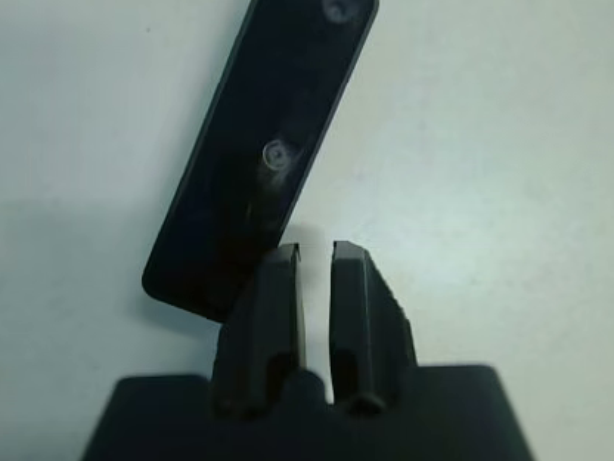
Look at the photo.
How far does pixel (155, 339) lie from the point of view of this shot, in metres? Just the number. 0.13
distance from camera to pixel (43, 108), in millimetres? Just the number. 116
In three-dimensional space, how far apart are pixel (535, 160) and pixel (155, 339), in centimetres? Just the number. 13
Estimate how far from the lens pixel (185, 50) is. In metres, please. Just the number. 0.12
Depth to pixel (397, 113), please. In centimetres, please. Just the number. 13
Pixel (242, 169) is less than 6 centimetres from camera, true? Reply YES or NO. NO.
